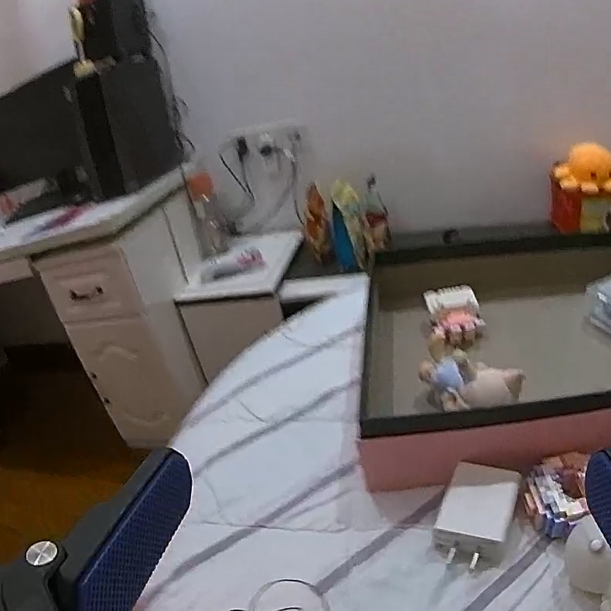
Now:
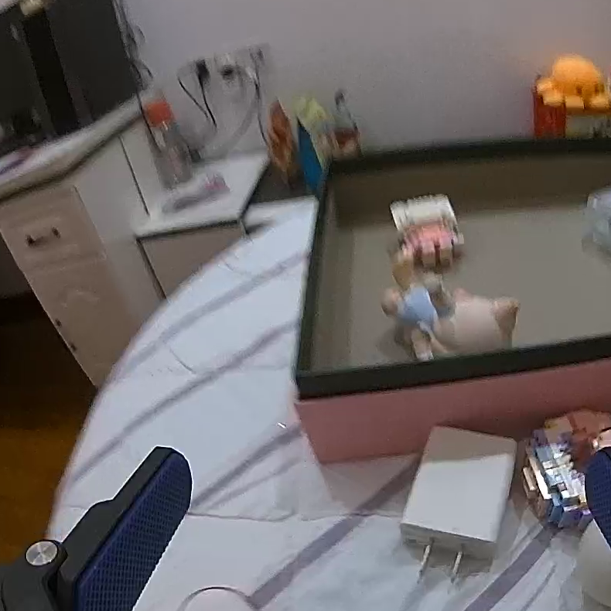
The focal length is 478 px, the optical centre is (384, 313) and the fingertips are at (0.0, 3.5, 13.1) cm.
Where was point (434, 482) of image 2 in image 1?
[458, 501]
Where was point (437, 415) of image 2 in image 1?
[461, 454]
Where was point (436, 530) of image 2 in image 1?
[460, 533]
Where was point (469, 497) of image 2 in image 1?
[484, 511]
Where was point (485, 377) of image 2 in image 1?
[498, 424]
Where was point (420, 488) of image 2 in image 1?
[447, 506]
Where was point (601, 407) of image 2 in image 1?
[586, 449]
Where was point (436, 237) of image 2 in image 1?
[462, 321]
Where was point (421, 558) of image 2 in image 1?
[447, 557]
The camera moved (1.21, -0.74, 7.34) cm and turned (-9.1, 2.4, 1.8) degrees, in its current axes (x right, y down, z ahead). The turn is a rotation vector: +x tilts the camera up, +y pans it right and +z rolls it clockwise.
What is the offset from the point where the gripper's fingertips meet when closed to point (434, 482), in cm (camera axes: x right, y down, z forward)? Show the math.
Match in image 1: (458, 501)
Lens distortion: too large to triangulate
Depth ≈ 18.2 cm
Right of the camera ≈ 2.0 cm
Down from the camera ≈ 6.8 cm
From the fingertips = (right, down, depth) - fingertips = (2.0, 6.8, 18.2) - (0.0, 3.5, 13.1) = (2.0, 3.3, 5.1) cm
Between the fingers? no
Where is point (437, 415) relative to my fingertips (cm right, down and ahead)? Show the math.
Match in image 1: (461, 454)
Lens distortion: too large to triangulate
Depth ≈ 19.8 cm
Right of the camera = (x - centre x) · depth / focal length = (437 - 384) · 19.8 / 478 = 2.2 cm
Down from the camera = (y - centre y) · depth / focal length = (415 - 313) · 19.8 / 478 = 4.2 cm
From the fingertips = (right, down, depth) - fingertips = (2.2, 4.2, 19.8) - (0.0, 3.5, 13.1) = (2.2, 0.7, 6.7) cm
Between the fingers? no
